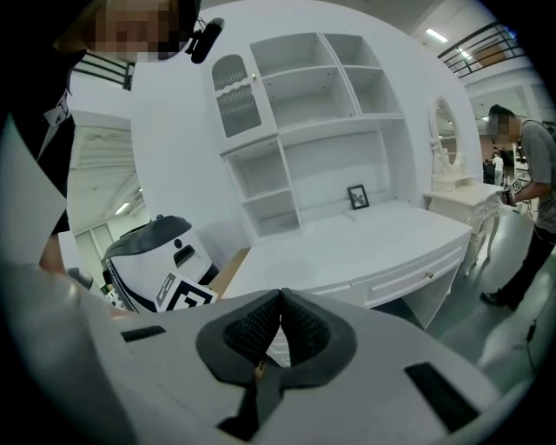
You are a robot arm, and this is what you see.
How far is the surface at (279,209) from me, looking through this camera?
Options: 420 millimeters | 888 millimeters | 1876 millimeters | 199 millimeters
888 millimeters

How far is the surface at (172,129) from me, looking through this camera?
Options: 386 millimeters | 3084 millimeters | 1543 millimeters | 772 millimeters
772 millimeters

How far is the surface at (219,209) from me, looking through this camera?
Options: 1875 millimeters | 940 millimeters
940 millimeters

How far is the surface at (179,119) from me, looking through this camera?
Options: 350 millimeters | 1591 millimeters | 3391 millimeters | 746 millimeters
746 millimeters

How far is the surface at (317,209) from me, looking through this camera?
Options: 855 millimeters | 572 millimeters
855 millimeters

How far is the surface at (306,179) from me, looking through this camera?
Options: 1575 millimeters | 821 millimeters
821 millimeters

